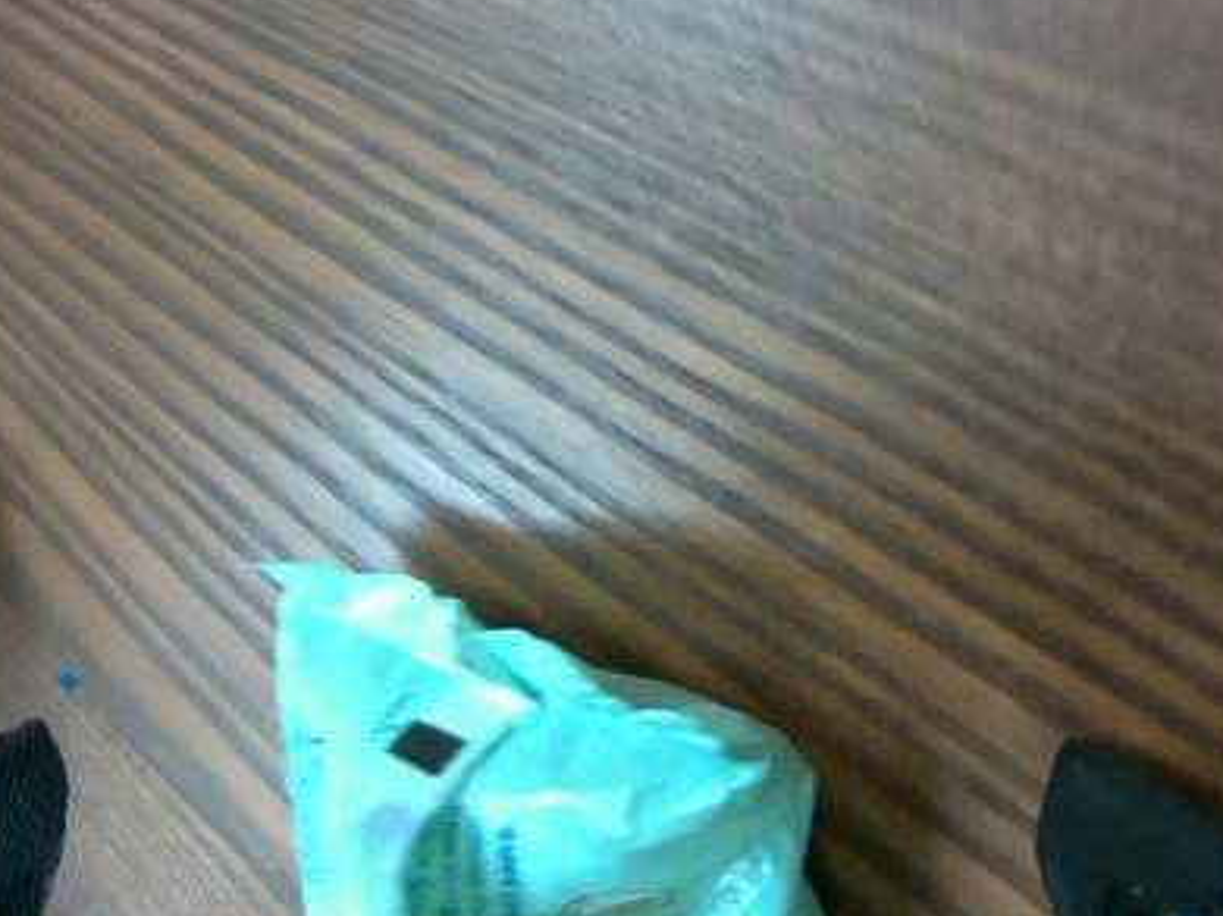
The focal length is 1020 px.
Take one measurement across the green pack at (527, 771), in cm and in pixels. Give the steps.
Actual size ≈ 6.2 cm
Endpoints: (286, 771), (810, 771)
Size in the image = 810 − 286 = 524 px
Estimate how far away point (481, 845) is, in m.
0.106
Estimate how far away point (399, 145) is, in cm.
14.4
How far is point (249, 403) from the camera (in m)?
0.171
